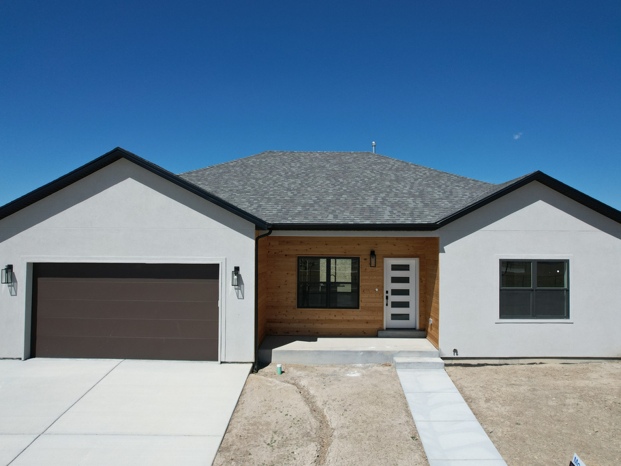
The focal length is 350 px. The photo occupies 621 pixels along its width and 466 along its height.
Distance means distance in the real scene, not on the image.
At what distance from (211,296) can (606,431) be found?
7.83 metres

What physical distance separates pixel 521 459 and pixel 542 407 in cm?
193

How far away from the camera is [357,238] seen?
32.0 feet

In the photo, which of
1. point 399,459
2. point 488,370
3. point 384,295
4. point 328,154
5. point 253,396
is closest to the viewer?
point 399,459

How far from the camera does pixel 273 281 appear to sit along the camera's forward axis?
9934 mm

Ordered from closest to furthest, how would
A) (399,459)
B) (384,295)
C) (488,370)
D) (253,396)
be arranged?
(399,459) → (253,396) → (488,370) → (384,295)

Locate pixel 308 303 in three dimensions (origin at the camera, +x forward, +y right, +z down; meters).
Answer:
(9.89, -0.05, 2.02)

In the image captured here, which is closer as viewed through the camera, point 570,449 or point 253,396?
point 570,449

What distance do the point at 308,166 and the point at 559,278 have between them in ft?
27.8

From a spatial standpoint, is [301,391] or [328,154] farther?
[328,154]

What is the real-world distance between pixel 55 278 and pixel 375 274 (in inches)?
317

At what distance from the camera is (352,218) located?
8790 mm

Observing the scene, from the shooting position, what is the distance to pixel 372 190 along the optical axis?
10.6 meters

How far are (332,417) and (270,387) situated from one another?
165 cm

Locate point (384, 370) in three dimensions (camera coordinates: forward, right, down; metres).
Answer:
(8.02, 1.72, 3.20)

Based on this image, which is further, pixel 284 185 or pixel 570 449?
pixel 284 185

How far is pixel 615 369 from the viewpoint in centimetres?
787

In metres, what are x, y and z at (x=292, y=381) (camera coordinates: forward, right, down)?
(7.58, -0.38, 3.23)

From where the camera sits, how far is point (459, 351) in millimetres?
8338

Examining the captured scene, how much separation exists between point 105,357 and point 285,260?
16.2ft

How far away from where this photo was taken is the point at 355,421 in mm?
5956

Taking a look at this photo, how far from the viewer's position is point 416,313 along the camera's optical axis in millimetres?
9821

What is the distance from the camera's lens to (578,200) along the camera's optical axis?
8277 millimetres
